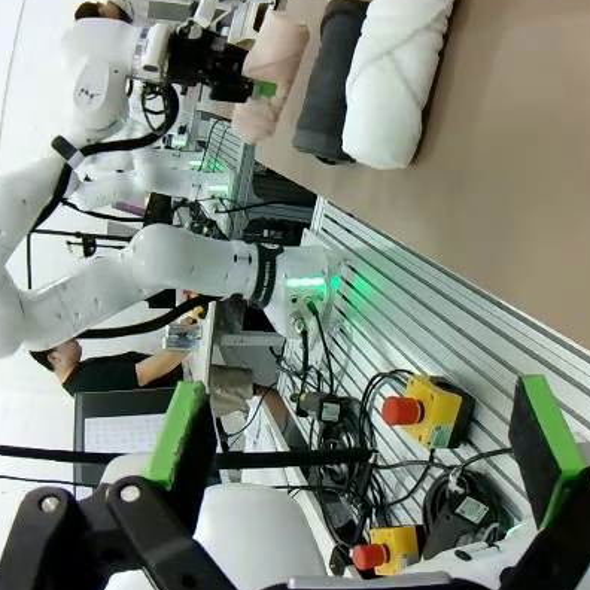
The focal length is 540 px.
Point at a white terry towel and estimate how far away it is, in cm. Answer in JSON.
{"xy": [395, 58], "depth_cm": 50.7}
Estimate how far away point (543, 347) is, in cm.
57.1
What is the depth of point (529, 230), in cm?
40.5
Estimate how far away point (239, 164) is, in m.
2.137
